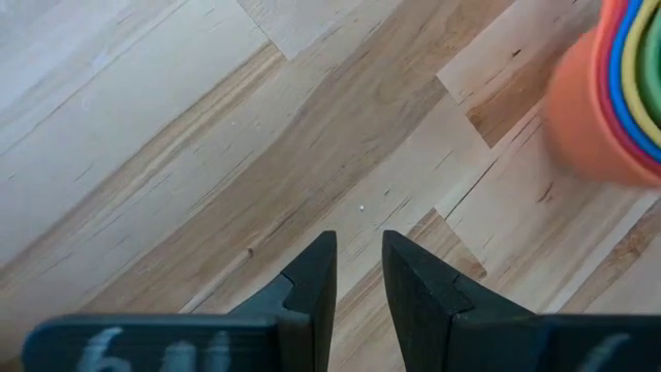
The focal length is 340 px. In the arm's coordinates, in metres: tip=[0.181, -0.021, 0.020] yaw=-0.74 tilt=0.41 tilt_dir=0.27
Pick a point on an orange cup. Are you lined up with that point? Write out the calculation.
Orange cup: at (586, 145)
Going straight down, the gripper lands at: (339, 233)
Error right in the image ≈ 0.090 m
Error up in the image ≈ 0.036 m
Image right, in the arm's axes = (cos(yaw), sin(yaw)) = (cos(-0.74), sin(-0.74)) = (0.738, -0.674)
Image up, in the arm's axes = (-sin(yaw), cos(yaw)) = (0.674, 0.738)
Move = error right * image right + error up * image up = 0.090 * (0.738, -0.674) + 0.036 * (0.674, 0.738) = (0.091, -0.034) m
Target = tip + move = (0.181, -0.021) + (0.091, -0.034) = (0.272, -0.055) m
Distance to move = sqrt(0.091^2 + (-0.034)^2) = 0.097 m
Lined up (within 0.02 m)? 0.097 >= 0.02, so no
